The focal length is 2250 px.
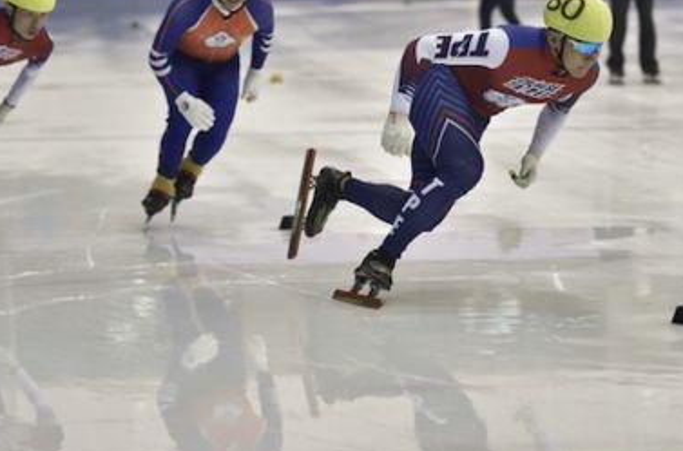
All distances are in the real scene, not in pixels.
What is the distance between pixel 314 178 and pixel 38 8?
1610 mm

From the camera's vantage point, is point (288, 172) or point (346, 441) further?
point (288, 172)

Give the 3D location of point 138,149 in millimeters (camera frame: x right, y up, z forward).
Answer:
(-1211, 454, 13456)

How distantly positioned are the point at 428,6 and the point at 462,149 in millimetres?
20610

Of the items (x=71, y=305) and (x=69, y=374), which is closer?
(x=69, y=374)

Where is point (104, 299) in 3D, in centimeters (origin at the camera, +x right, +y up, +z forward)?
(-88, -27, 834)

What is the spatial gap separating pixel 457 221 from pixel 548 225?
0.45 m

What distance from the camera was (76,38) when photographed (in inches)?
922

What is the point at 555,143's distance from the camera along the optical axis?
520 inches

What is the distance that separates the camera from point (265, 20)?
10.3 metres

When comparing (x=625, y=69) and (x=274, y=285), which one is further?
(x=625, y=69)

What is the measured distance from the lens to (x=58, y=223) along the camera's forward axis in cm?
1044

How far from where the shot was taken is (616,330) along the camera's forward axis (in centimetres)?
756

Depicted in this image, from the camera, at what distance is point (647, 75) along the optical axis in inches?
681

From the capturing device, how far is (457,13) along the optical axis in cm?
2651

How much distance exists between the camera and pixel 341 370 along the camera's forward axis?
6945 millimetres

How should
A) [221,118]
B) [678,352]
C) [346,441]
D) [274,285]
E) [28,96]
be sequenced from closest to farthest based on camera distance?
[346,441] < [678,352] < [274,285] < [221,118] < [28,96]

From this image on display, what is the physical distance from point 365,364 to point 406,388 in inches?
16.3

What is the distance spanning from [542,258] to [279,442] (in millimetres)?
3428

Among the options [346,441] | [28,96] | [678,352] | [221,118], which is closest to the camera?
[346,441]

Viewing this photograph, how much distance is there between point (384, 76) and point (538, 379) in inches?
458

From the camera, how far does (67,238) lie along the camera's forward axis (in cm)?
995

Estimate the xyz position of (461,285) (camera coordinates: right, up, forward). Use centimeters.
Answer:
(46, -23, 857)
